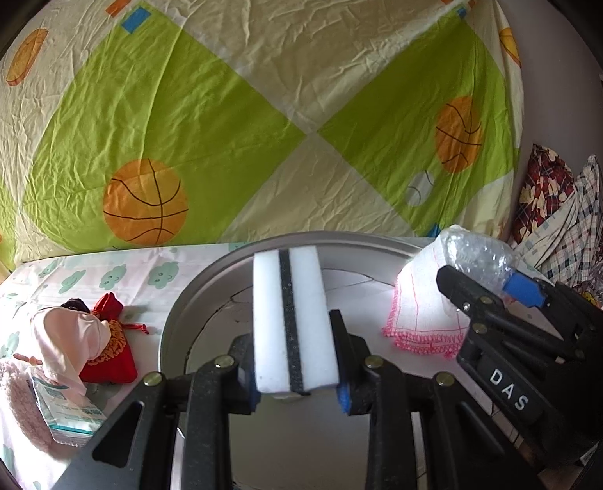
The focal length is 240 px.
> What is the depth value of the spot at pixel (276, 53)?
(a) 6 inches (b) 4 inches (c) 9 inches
(c)
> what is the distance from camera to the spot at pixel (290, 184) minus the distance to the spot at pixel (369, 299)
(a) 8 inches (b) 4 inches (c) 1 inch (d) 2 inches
(b)
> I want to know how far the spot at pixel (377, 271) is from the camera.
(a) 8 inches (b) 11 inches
(b)
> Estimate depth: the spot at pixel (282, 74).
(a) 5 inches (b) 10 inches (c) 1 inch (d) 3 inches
(b)
